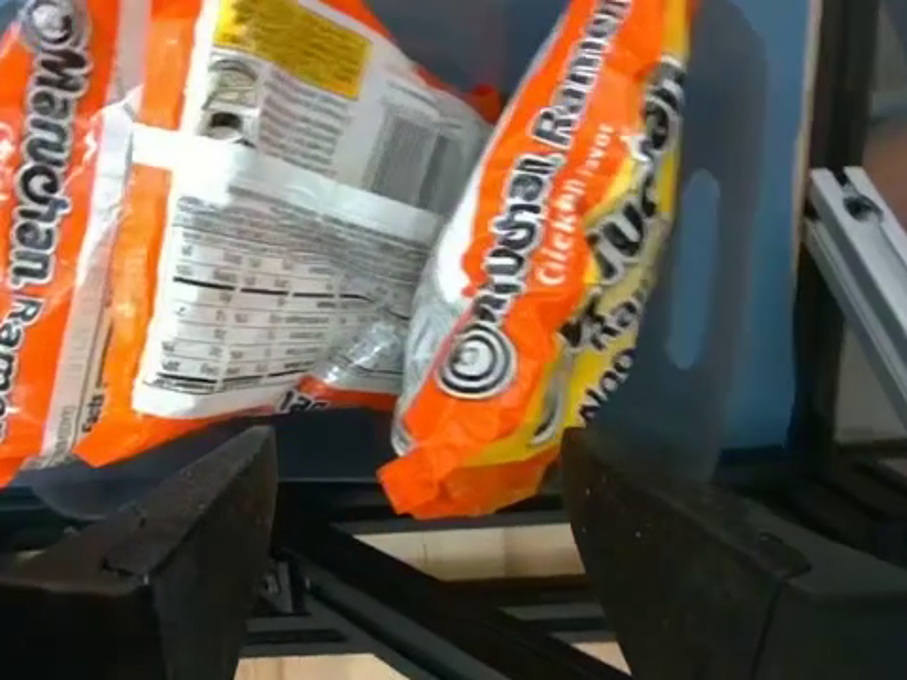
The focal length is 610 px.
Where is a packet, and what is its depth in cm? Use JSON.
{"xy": [537, 280], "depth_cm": 11.4}
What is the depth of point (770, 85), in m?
0.21
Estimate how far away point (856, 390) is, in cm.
22.7
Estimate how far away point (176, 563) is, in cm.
6.3
